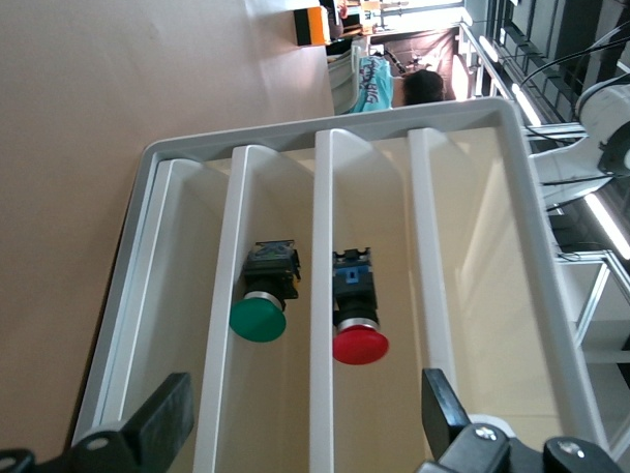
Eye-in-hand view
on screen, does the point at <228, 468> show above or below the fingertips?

below

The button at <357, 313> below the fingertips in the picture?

no

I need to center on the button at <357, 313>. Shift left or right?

right

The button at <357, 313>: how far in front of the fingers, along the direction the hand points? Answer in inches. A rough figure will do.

roughly 4 inches

